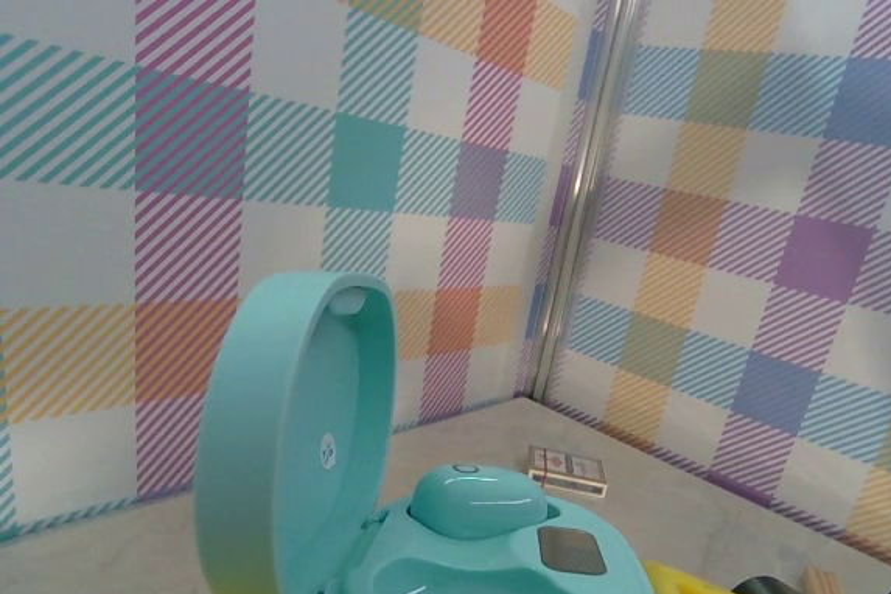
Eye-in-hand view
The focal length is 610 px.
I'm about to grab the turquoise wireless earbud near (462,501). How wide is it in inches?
0.4
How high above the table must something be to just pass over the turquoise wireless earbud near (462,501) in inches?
10.9
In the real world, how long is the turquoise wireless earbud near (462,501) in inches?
0.8
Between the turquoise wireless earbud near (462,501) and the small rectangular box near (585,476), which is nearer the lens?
turquoise wireless earbud
